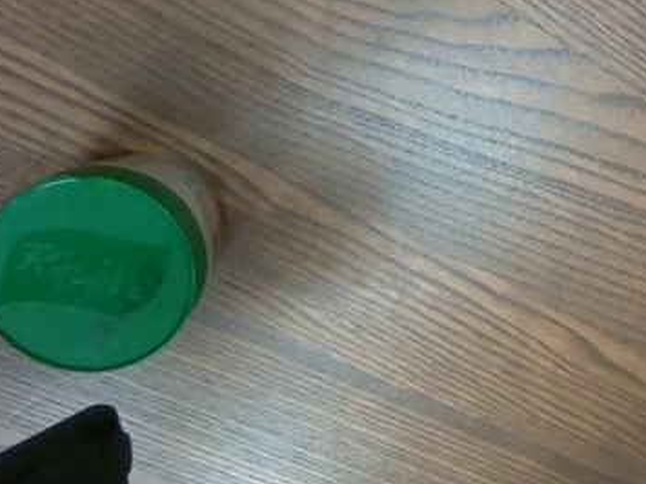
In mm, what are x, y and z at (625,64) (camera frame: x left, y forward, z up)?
(-153, 278, 91)

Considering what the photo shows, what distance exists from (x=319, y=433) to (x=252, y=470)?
1.52 inches

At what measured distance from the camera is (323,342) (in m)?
0.301

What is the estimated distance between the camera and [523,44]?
274 mm

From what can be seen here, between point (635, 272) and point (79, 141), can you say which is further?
point (635, 272)

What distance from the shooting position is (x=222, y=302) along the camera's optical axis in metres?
0.295

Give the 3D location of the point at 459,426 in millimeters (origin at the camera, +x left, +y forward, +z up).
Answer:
(-74, 315, -101)

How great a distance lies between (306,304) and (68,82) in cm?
14.2

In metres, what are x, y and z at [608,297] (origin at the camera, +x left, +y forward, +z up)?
(-0.156, 0.303, -0.031)

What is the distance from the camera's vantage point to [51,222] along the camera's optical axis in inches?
7.78

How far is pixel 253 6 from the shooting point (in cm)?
26.7

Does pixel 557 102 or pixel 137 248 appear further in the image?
pixel 557 102

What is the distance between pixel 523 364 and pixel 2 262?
0.240m

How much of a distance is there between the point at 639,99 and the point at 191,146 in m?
0.222

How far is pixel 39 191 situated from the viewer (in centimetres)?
19.6

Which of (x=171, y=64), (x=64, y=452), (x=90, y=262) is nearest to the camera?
(x=64, y=452)

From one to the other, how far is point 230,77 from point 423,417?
0.643ft

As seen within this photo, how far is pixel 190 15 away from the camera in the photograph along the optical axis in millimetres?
267

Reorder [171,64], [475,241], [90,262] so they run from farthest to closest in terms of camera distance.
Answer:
1. [475,241]
2. [171,64]
3. [90,262]

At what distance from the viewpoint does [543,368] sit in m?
0.310

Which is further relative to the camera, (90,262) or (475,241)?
(475,241)

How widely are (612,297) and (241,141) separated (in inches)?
8.28

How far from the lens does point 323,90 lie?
0.904 ft
